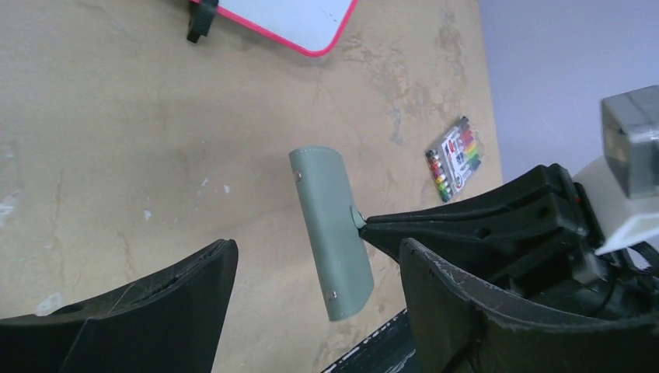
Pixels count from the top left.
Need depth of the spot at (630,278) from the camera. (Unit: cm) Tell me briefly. The camera is 19.1 cm from the spot at (630,278).
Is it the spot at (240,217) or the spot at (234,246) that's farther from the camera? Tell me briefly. It would be the spot at (240,217).
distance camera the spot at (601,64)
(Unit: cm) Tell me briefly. Depth: 58.8 cm.
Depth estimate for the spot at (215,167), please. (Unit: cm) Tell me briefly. The spot at (215,167) sits about 30.7 cm away.
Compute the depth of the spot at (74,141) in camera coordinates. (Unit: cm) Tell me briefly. It's about 23.9 cm away.
